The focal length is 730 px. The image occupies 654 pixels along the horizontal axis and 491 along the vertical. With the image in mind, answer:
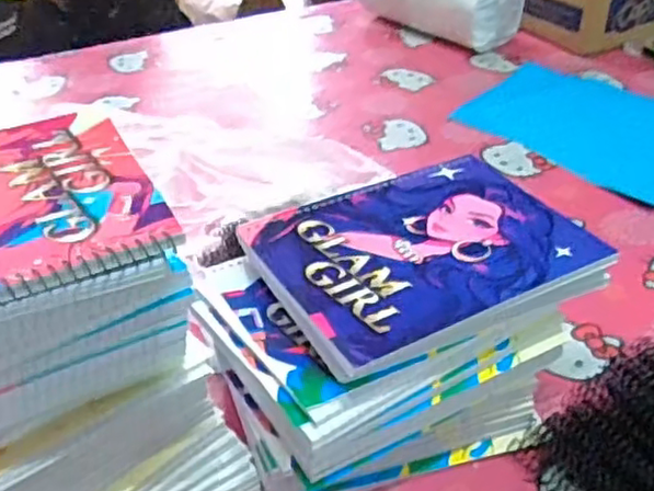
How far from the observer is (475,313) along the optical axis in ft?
1.377

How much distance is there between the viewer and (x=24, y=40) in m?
1.700

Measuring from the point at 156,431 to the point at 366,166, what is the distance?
0.330 m

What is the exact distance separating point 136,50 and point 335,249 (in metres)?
0.812

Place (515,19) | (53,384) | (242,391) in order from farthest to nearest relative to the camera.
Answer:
(515,19) → (242,391) → (53,384)

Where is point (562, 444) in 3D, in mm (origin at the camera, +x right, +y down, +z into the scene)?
(163, 138, 502)

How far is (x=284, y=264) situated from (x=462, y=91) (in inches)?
24.88

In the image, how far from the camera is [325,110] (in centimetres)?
98.2

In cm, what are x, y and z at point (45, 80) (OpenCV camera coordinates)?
(-40.5, -23.6, 106.9)

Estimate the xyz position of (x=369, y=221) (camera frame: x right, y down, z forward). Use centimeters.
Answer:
(2.9, -1.5, 49.2)

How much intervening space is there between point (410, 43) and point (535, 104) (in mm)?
273

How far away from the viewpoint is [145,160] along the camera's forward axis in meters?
0.700

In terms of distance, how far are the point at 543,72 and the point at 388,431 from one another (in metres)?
0.747

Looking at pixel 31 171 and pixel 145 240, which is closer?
pixel 145 240

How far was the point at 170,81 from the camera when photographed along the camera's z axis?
105.0cm

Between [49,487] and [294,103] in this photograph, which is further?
[294,103]

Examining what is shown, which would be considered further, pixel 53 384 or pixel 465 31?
pixel 465 31

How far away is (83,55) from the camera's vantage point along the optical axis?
1.153 metres

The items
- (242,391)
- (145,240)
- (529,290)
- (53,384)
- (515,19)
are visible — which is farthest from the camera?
(515,19)

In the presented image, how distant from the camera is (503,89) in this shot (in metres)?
1.005

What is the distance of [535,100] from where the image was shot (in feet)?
3.189

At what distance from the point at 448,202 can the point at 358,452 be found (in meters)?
0.184

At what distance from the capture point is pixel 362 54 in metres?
1.121
